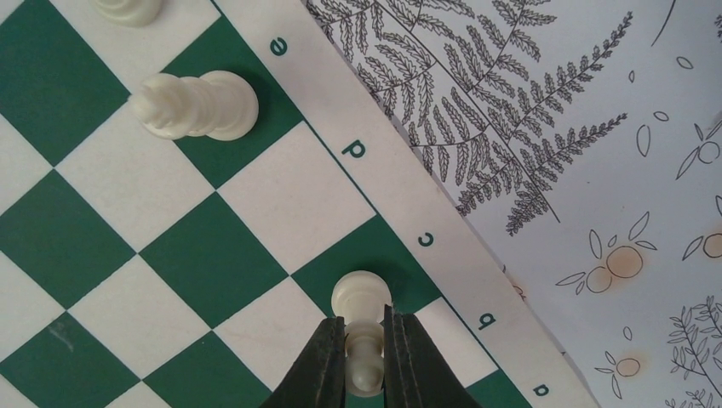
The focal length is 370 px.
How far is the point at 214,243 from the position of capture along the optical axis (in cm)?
12.2

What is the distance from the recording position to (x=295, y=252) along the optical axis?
12.2 cm

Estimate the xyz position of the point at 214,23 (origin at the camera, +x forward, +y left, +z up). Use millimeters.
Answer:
(104, 42, 53)

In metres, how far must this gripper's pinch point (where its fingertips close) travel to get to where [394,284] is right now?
0.031

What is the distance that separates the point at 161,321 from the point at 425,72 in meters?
0.123

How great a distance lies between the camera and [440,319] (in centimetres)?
12.8

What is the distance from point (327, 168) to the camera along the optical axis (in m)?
0.115

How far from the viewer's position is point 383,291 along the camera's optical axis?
11.8cm

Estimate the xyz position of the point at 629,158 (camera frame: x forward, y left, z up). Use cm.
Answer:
(11.3, -8.4, 1.5)

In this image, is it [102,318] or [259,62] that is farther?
[102,318]

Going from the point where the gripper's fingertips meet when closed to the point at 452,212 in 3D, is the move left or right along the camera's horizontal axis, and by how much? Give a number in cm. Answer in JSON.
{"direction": "right", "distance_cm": 2.7}

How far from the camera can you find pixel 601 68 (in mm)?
107

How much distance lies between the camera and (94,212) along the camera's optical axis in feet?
0.392

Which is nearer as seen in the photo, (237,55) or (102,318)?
(237,55)

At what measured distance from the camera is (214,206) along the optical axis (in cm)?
11.8

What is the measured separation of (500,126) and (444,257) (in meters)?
0.045

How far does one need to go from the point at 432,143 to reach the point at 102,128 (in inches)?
4.03

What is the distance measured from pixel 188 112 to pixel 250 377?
0.103 m

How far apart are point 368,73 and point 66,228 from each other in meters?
0.112

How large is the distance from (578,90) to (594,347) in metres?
0.091

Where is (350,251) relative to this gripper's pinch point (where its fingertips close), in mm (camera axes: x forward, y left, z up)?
(26, 6, 19)

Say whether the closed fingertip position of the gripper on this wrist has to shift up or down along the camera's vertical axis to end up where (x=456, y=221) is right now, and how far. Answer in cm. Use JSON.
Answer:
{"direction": "up", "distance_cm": 2.9}

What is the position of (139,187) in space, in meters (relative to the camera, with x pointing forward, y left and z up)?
(0.117, 0.072, 0.006)

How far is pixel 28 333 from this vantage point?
0.433 feet
